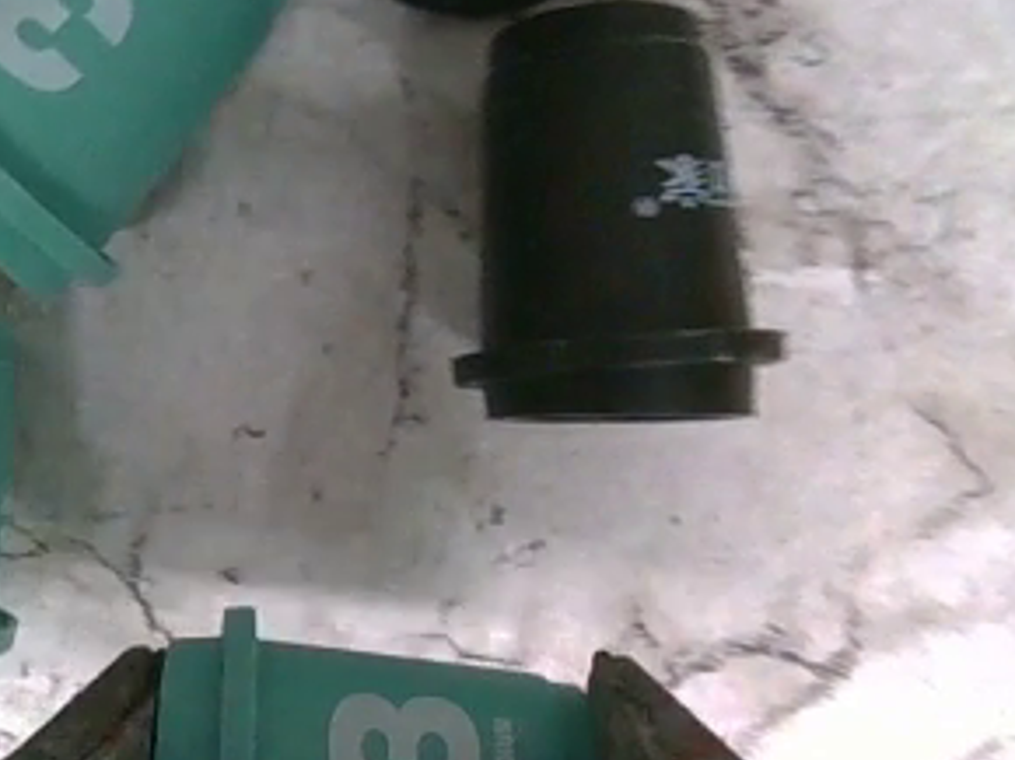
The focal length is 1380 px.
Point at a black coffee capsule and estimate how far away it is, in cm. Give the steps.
Location: (610, 239)
Endpoints: (619, 5), (619, 418)
Size in pixels = 418 - 5 = 413 px
Physical size ≈ 4.3 cm
Distance = focal length * physical size / size in pixels = 1380 * 4.3 / 413 = 14.4 cm
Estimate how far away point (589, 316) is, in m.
0.14
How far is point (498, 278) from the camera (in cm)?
14.6
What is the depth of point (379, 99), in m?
0.17
